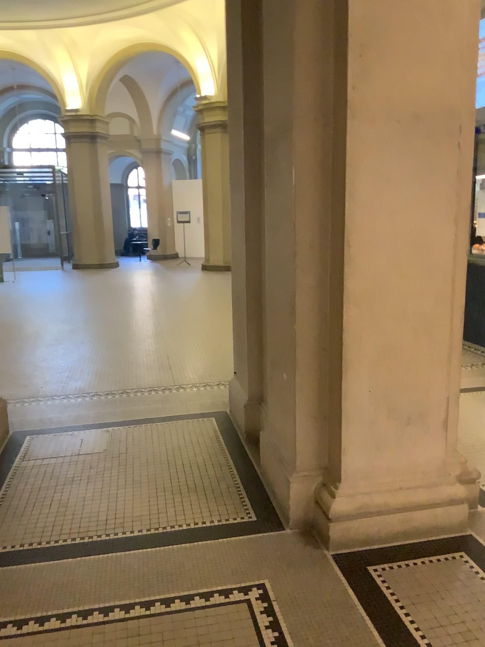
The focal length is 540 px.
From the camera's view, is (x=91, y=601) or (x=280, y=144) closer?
(x=91, y=601)

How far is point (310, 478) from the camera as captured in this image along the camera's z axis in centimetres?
267

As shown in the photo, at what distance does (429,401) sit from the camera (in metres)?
2.56

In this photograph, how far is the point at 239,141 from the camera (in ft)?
11.4

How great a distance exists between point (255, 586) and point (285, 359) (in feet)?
3.55

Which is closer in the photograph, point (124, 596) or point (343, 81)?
point (124, 596)

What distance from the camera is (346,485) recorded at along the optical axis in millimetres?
2514

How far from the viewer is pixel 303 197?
2529 millimetres

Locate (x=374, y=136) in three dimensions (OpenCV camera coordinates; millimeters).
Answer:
(562, -763, 2277)

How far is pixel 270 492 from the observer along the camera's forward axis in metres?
3.01

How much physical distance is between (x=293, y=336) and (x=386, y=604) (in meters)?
1.22

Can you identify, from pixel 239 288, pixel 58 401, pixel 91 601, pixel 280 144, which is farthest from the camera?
pixel 58 401

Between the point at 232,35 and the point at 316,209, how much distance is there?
1.67 meters

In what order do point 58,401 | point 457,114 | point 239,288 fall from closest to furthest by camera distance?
point 457,114, point 239,288, point 58,401

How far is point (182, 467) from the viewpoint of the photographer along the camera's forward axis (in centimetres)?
335

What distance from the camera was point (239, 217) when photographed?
357 cm

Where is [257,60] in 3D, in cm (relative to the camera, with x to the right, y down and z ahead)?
(10, -154, 322)

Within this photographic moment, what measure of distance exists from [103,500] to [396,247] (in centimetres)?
203

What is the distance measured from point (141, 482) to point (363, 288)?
1748 millimetres

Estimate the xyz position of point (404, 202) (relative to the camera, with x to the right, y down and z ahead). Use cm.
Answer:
(72, -50, 236)

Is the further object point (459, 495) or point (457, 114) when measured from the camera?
point (459, 495)

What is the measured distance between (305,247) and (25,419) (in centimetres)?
276

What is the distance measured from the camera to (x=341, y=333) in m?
2.44
